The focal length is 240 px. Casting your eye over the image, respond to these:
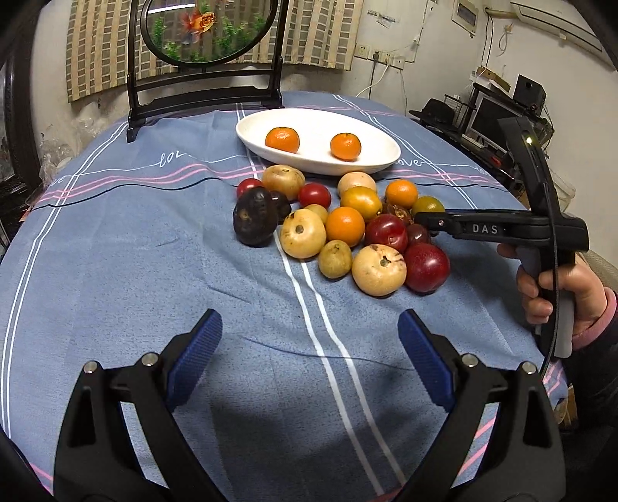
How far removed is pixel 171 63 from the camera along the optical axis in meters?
0.332

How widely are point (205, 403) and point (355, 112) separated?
0.630m

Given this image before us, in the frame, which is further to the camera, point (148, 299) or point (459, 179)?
point (459, 179)

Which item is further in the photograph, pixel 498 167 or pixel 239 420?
pixel 498 167

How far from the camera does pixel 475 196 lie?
329 mm

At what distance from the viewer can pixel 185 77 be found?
1.220 feet

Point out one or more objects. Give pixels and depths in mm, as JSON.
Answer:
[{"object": "dark wooden stand", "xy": [204, 96], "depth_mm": 428}]

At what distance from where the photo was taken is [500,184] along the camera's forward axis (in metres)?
0.414

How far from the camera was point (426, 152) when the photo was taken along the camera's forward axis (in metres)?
0.421

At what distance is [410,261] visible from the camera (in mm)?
173

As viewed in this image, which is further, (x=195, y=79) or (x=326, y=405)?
(x=195, y=79)

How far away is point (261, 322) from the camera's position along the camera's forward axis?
0.147 metres

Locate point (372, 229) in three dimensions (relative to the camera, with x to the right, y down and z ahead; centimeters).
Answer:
(5.3, -1.3, 19.3)

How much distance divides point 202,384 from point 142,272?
10.4cm

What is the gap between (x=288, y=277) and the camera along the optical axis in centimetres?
17.7

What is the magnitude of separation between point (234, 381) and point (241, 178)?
0.220 meters

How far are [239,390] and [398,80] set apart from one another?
1.577 metres

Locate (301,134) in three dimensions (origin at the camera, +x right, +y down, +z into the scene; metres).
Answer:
(-0.013, -0.192, 0.384)
